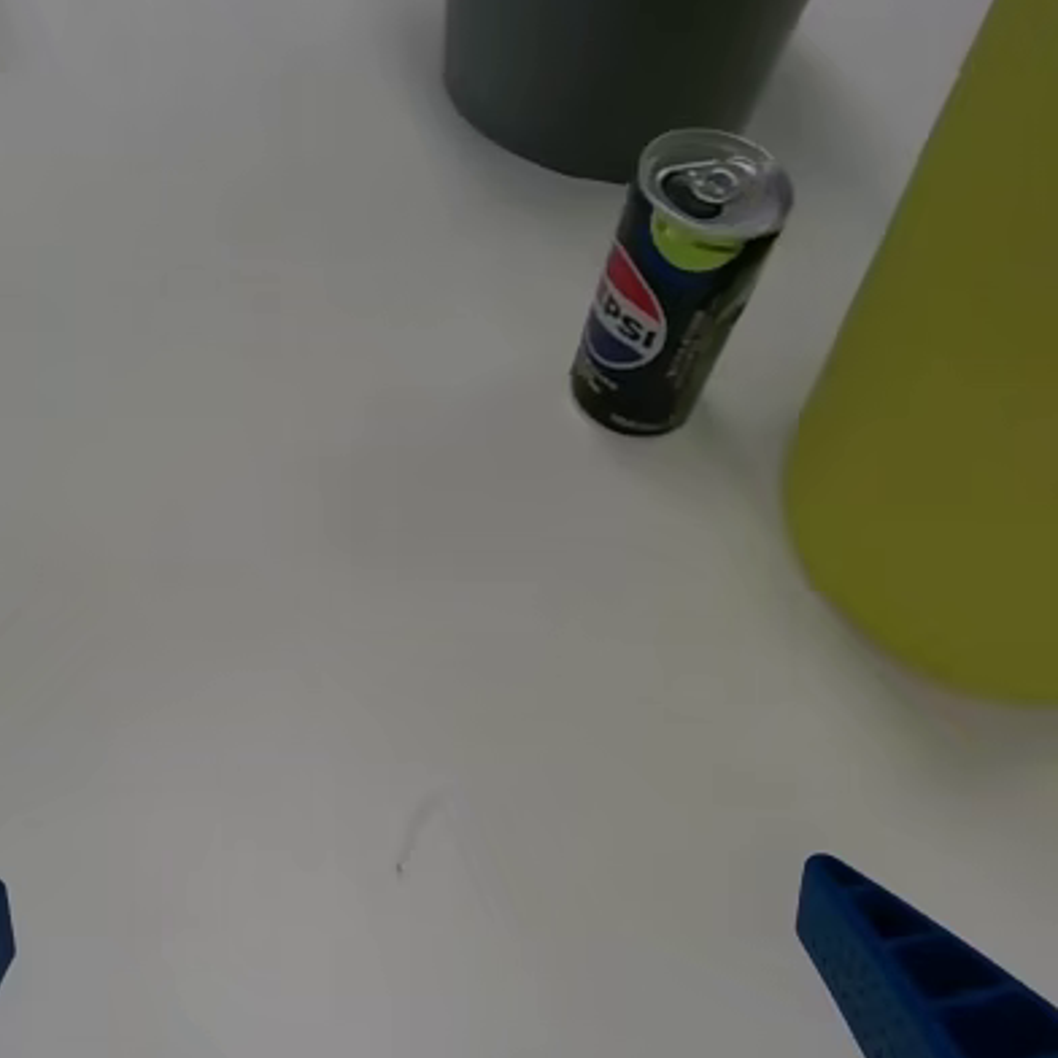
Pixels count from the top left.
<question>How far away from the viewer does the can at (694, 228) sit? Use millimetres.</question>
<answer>332</answer>
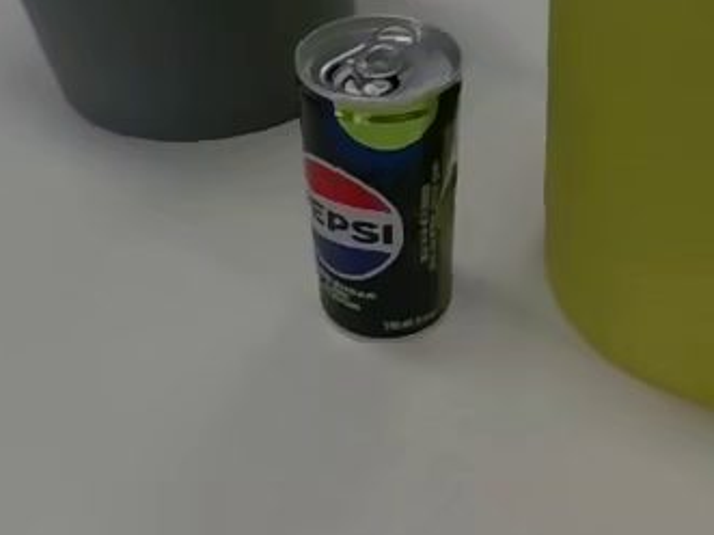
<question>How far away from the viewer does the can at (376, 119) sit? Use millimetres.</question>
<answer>248</answer>
